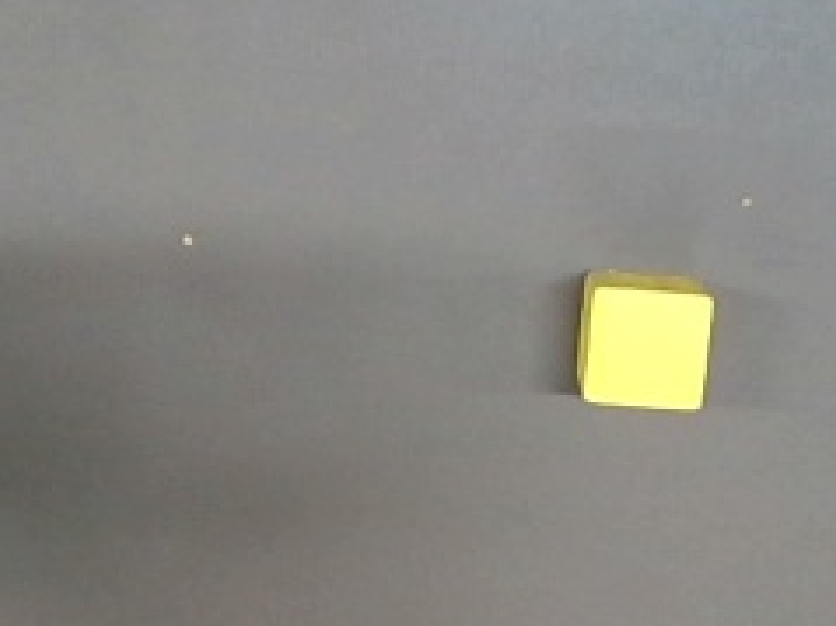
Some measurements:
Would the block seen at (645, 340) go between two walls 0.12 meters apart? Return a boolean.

True

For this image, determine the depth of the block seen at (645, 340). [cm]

55.6

